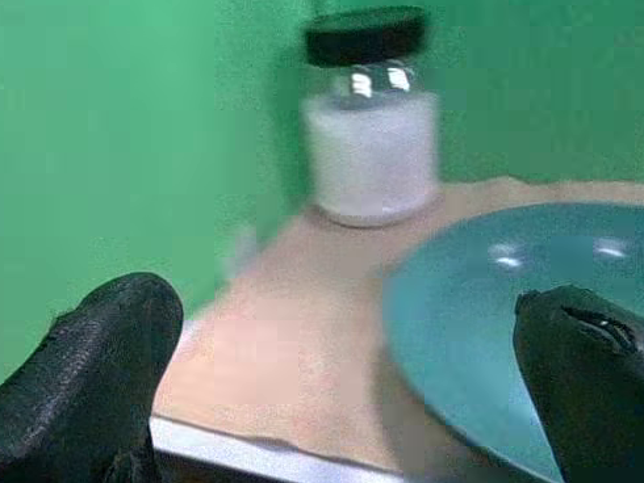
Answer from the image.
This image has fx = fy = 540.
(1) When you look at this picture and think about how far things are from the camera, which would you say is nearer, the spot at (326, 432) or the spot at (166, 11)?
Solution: The spot at (326, 432).
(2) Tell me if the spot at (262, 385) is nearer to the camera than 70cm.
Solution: Yes.
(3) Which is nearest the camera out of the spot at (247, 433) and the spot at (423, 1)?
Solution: The spot at (247, 433).
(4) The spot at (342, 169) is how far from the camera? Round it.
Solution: About 41cm.
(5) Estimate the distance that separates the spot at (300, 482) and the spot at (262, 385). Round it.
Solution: About 7cm.
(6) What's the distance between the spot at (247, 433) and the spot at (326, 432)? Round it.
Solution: About 4cm.
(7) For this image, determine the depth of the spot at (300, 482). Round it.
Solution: About 25cm.
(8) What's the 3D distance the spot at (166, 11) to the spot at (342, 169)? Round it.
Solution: About 16cm.
